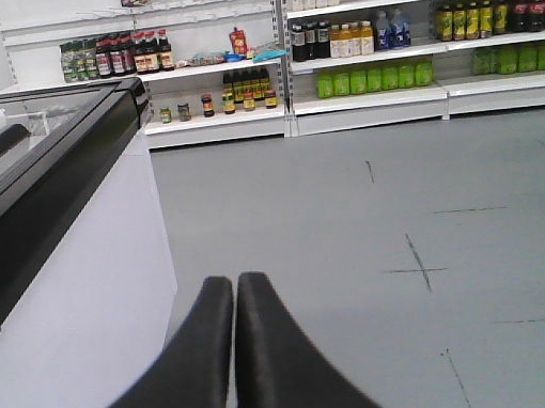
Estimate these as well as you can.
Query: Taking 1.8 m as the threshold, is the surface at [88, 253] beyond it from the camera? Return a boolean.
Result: false
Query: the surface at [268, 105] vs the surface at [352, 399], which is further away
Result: surface at [268, 105]
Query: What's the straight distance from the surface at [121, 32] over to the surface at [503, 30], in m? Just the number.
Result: 2.34
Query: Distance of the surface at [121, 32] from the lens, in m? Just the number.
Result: 3.34
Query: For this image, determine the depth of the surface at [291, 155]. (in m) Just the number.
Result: 2.94
